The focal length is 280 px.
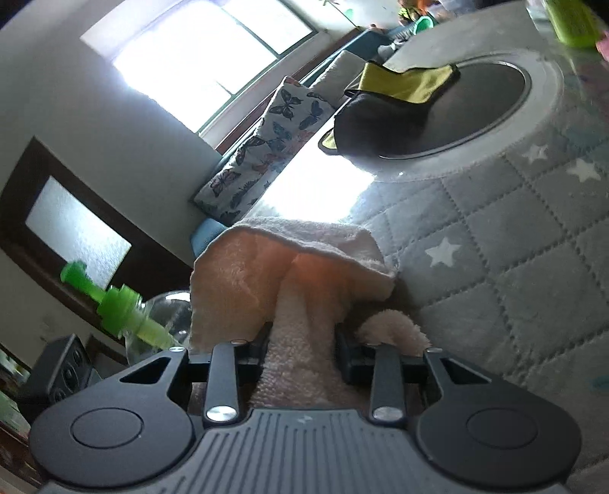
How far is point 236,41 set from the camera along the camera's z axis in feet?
7.40

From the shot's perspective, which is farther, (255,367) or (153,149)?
(153,149)

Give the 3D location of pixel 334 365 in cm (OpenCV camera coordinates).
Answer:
(1.2, 3.9, 10.2)

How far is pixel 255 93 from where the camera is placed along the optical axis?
2.32 metres

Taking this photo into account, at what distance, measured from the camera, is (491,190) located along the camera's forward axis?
15.0cm

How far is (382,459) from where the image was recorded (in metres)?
0.04

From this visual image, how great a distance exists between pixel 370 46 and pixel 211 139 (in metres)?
1.66

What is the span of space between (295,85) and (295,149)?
21.21 inches

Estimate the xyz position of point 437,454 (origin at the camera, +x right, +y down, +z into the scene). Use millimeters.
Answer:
(25, 36, 40)

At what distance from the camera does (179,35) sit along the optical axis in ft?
6.49

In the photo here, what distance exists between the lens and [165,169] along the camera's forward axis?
167.3cm

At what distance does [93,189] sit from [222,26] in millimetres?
2204

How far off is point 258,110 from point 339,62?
742 mm

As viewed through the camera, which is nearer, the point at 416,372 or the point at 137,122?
the point at 416,372

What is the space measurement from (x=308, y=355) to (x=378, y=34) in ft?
9.55

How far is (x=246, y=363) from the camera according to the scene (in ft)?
0.30

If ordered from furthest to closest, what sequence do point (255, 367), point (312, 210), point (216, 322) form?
point (312, 210) → point (216, 322) → point (255, 367)

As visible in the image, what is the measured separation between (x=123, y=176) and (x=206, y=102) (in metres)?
1.27

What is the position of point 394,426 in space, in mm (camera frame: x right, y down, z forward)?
(20, 37, 54)

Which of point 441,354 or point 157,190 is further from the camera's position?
point 157,190

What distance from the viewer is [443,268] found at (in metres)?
0.15

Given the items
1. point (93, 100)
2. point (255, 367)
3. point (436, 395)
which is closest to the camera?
point (436, 395)

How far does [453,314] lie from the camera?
0.13 meters
